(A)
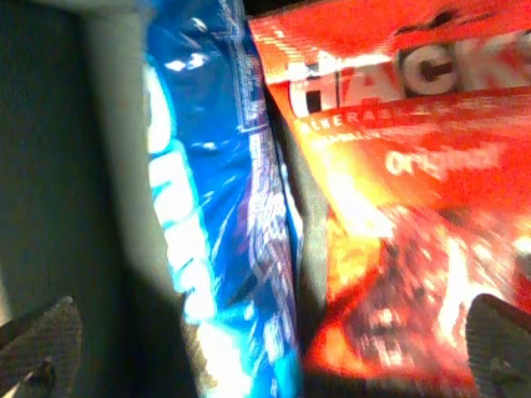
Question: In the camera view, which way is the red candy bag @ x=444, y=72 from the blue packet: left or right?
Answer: right

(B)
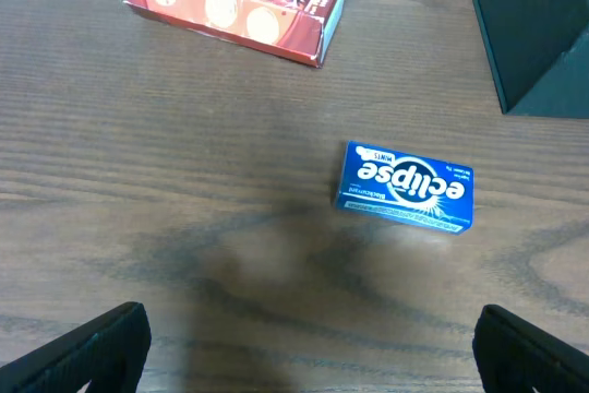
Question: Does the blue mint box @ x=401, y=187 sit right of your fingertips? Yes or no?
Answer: yes

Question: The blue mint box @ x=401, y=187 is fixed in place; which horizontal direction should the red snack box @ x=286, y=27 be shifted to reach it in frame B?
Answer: right

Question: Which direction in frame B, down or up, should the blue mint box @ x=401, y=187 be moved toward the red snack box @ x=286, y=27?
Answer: up

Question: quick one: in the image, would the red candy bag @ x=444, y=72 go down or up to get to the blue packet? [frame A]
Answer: down

